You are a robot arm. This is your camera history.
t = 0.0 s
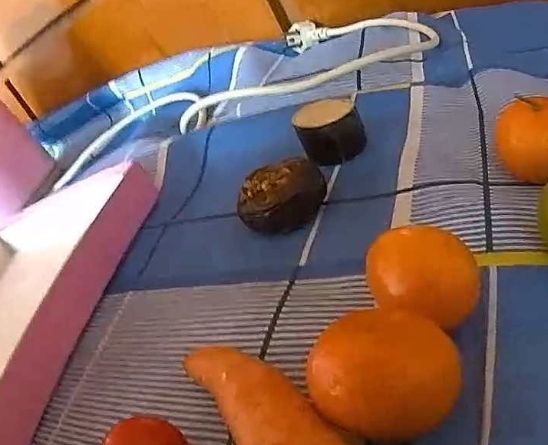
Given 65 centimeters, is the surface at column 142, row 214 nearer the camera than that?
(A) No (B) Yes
B
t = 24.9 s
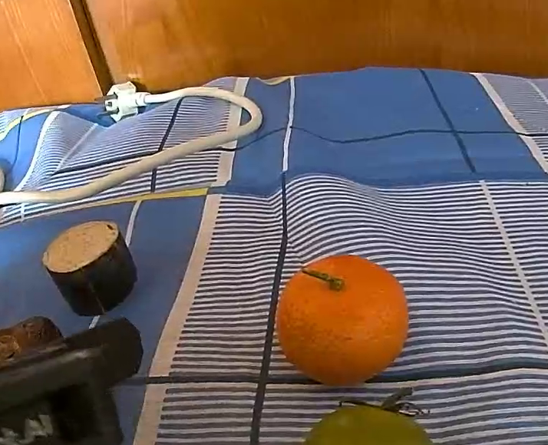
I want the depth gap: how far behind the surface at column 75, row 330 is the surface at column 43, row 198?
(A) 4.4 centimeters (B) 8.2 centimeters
A
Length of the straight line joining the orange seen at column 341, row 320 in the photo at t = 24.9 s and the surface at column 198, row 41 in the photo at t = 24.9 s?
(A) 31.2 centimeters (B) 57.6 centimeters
A
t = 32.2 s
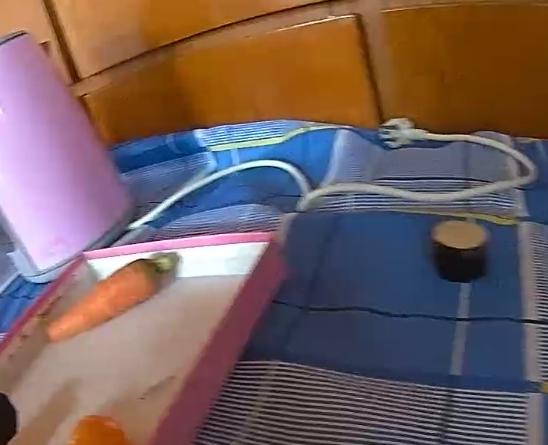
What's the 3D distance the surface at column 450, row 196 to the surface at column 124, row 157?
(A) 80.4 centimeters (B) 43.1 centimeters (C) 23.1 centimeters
B
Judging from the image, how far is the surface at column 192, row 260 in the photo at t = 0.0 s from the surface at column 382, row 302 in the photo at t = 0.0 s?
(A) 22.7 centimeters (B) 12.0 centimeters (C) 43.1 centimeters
B
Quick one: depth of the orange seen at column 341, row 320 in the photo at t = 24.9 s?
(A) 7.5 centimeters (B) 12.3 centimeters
B
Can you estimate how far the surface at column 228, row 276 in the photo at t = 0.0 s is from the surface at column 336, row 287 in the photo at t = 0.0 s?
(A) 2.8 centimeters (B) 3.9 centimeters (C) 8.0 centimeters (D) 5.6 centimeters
D
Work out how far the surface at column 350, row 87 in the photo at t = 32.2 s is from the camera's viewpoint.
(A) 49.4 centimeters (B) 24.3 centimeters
A
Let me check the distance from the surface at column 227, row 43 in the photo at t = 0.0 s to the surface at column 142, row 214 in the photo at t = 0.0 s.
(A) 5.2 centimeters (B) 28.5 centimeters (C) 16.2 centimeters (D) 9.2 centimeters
B
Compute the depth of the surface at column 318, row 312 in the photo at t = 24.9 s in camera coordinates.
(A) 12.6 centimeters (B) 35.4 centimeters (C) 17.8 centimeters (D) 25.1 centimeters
A
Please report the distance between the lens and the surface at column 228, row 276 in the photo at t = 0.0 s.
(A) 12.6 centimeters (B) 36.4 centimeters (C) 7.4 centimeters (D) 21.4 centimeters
D
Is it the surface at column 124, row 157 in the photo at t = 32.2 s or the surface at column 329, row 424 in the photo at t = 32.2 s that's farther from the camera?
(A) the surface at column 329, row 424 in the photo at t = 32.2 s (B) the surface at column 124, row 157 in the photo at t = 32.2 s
B
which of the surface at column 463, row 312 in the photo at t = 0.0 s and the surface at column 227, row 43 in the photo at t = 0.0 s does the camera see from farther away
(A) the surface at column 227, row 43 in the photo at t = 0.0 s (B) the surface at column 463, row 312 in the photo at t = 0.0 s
A
